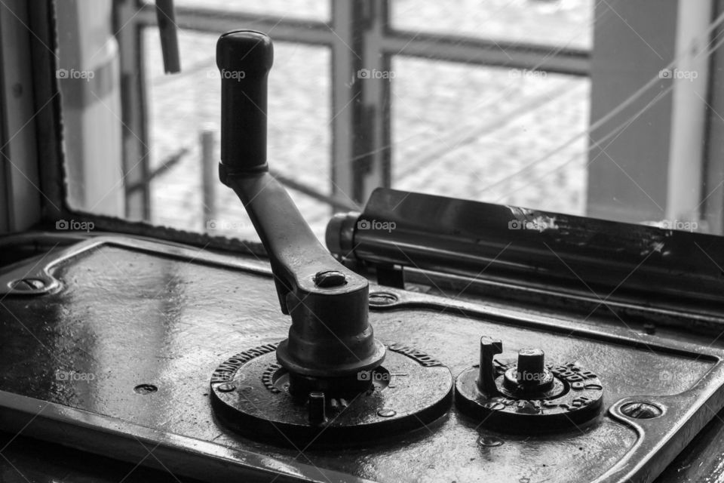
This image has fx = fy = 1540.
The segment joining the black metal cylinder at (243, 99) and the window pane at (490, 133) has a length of 6 ft.
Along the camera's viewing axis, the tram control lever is 4 ft out.
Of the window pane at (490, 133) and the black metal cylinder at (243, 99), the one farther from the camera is the window pane.
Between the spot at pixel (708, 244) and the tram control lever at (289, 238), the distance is 1 ft.
